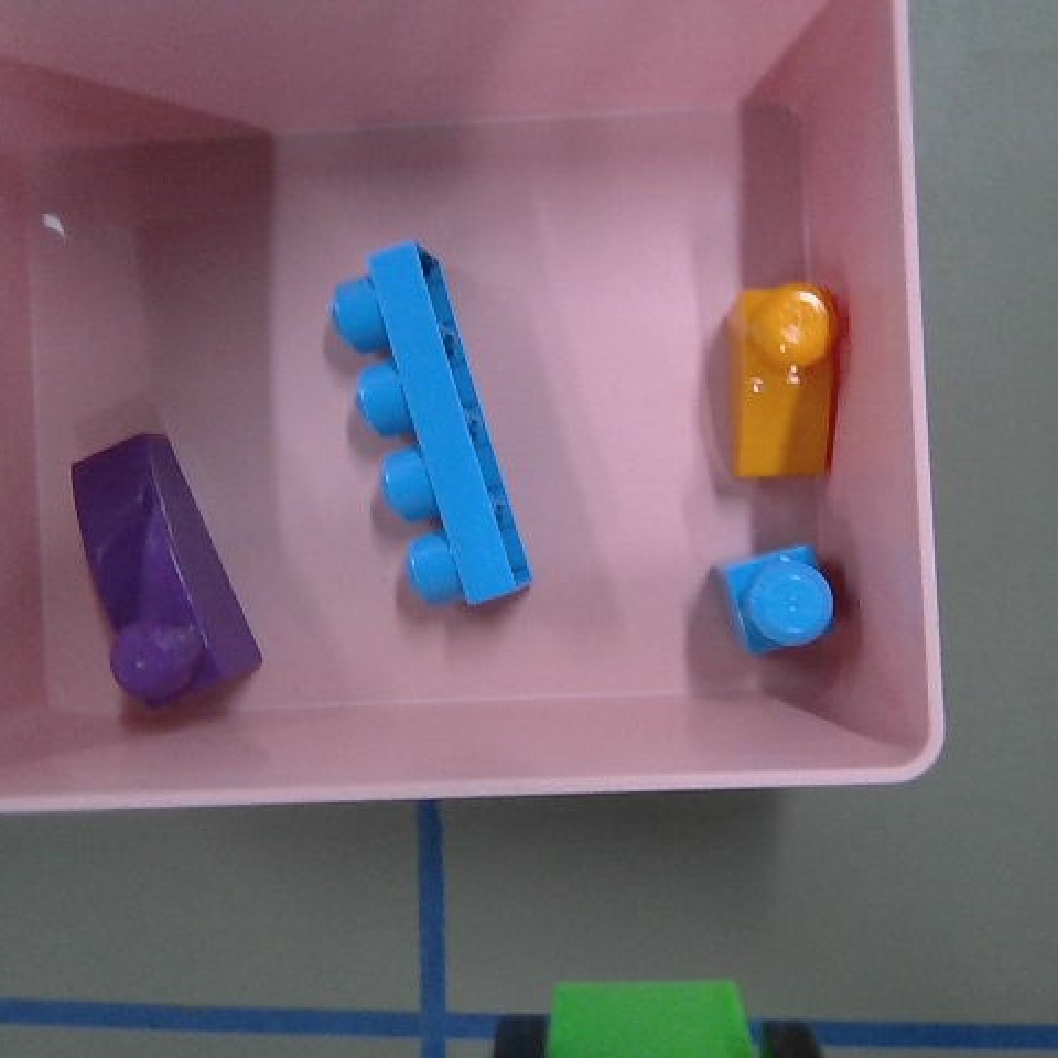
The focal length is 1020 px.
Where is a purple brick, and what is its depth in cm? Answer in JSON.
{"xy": [159, 563], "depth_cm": 36.1}
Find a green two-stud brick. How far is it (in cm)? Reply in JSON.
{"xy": [644, 1019], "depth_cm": 15.8}
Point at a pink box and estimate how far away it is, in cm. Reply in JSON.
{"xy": [393, 776], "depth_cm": 29.7}
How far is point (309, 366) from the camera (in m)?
0.395
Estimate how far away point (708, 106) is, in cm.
38.9
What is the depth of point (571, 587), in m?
0.390
